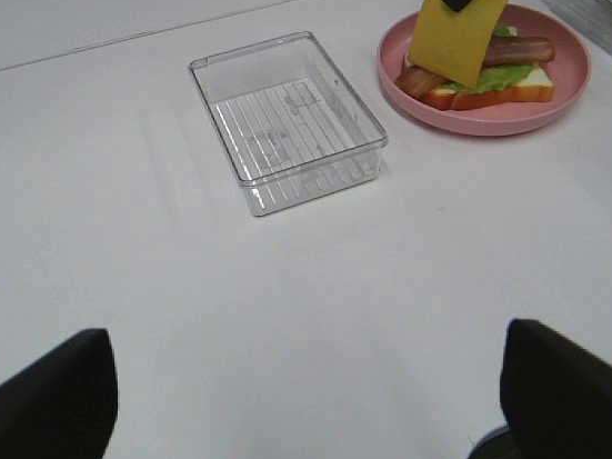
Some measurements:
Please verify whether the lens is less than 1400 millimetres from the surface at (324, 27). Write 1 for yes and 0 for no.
1
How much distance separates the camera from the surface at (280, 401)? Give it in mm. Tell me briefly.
Roughly 371 millimetres from the viewpoint.
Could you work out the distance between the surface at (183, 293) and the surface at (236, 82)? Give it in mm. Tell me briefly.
Around 255 millimetres.
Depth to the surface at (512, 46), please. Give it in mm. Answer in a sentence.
I'd estimate 549 millimetres.
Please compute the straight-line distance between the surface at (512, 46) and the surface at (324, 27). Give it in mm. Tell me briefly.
Just about 227 millimetres.
